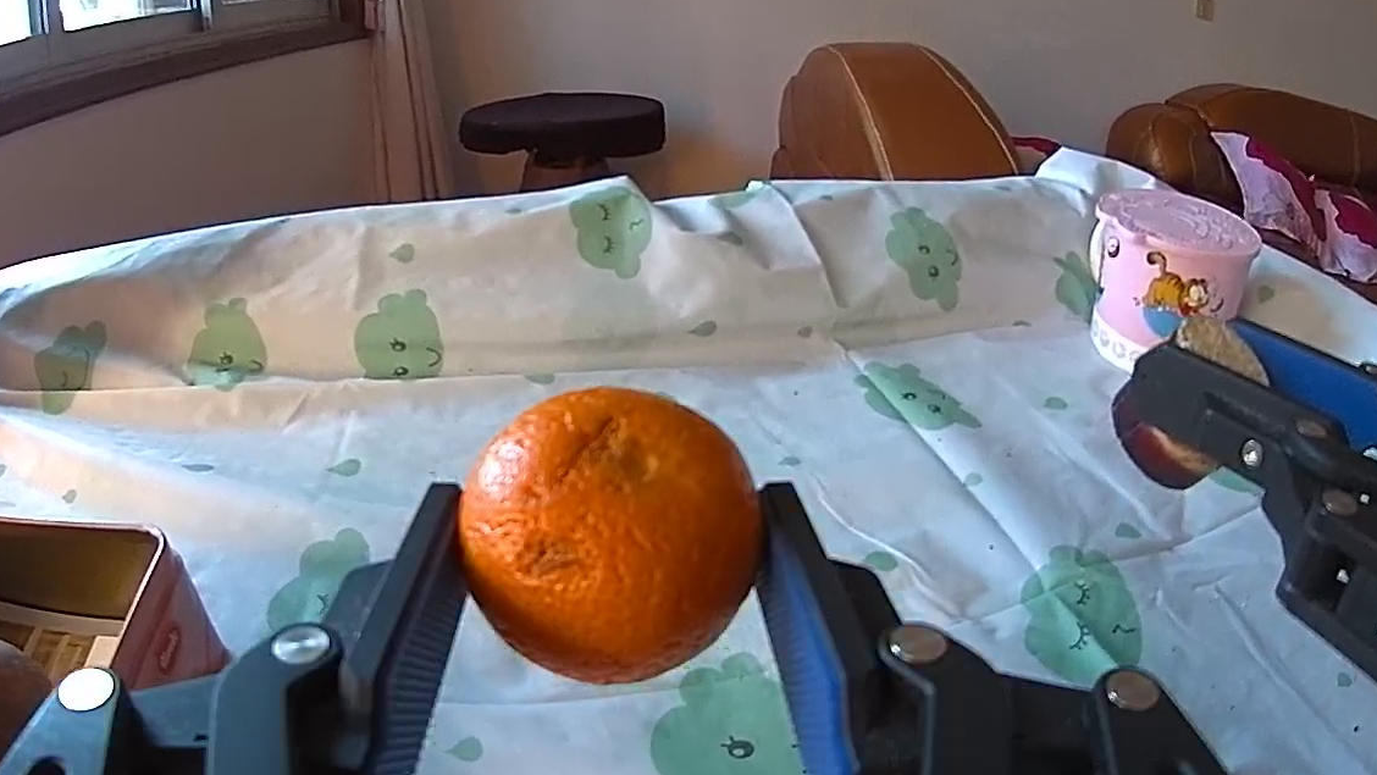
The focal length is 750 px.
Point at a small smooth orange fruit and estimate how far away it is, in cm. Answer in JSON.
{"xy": [607, 521], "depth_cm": 9.5}
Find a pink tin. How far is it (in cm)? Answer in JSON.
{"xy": [1170, 256], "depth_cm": 29.5}
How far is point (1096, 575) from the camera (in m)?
0.20
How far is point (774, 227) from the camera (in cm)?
39.9
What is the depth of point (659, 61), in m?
2.37
